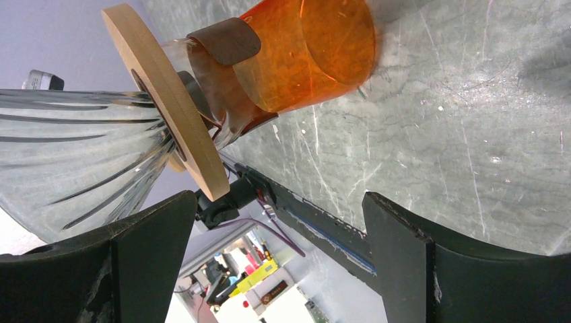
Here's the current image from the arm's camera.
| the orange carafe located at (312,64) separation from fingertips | 8.4 centimetres |
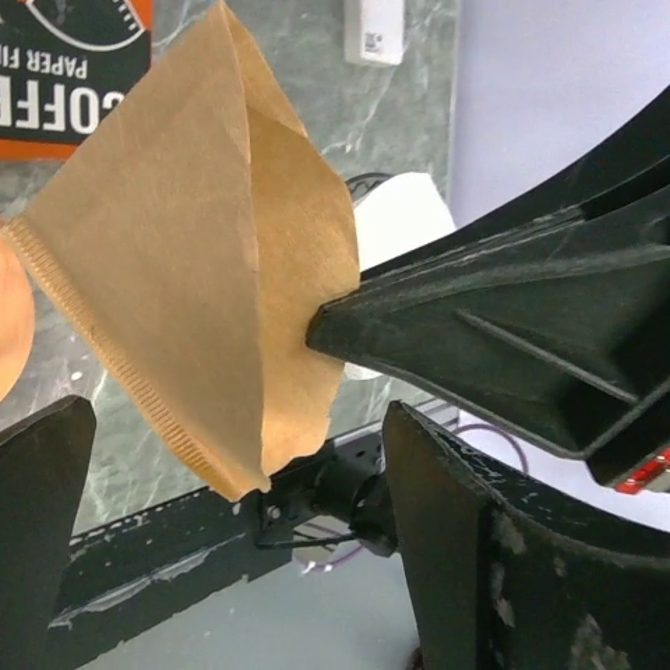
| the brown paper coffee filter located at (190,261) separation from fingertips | 4.0 centimetres |
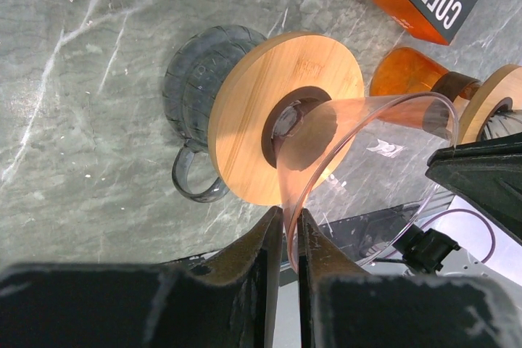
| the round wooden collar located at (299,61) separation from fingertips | 8.9 centimetres |
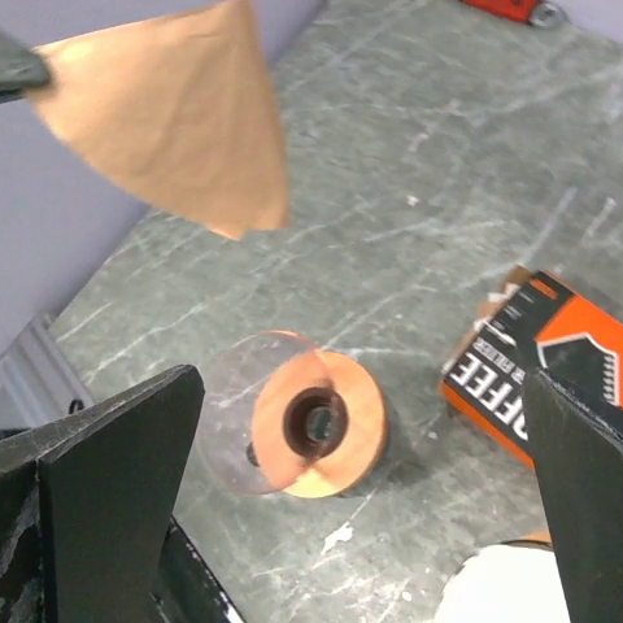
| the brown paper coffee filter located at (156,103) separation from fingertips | 18.9 centimetres |
